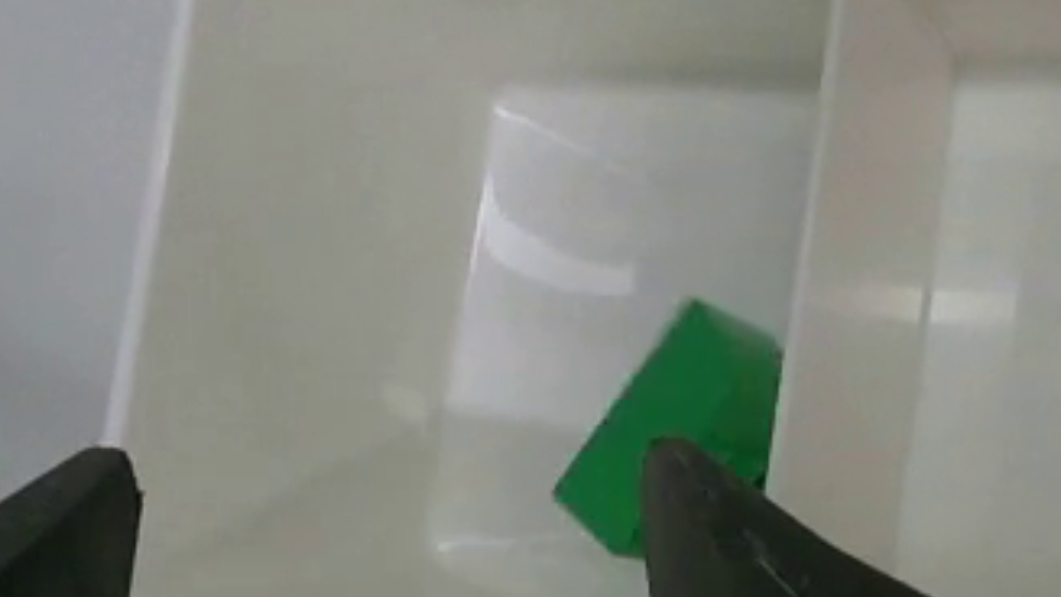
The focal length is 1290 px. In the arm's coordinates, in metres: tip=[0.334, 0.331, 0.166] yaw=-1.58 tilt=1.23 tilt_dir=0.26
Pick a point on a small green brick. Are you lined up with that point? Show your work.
Small green brick: at (702, 390)
Going straight down, the gripper lands at: (818, 540)
Error right in the image ≈ -0.007 m
Error up in the image ≈ 0.026 m
Image right, in the arm's axes = (cos(yaw), sin(yaw)) = (cos(-1.58), sin(-1.58)) = (-0.009, -1.000)
Image up, in the arm's axes = (-sin(yaw), cos(yaw)) = (1.000, -0.009)
Move = error right × image right + error up × image up = -0.007 × (-0.009, -1.000) + 0.026 × (1.000, -0.009) = (0.026, 0.007) m
Target = tip + move = (0.334, 0.331) + (0.026, 0.007) = (0.360, 0.338) m
Length of the move = √(0.026² + 0.007²) = 0.027 m
Lined up (within 0.02 m)? 0.027 ≥ 0.02, so no
